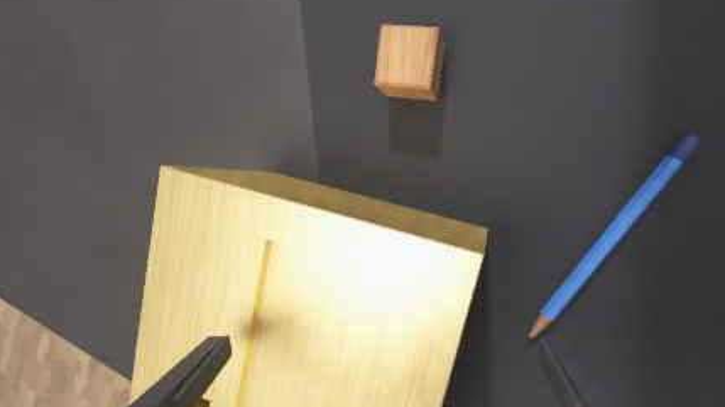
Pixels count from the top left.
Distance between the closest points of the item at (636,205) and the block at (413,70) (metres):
0.101
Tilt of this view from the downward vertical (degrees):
19
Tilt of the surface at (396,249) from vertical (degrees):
90
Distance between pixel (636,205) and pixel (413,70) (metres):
0.116
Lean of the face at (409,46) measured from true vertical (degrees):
90
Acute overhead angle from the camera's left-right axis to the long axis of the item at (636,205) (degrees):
57
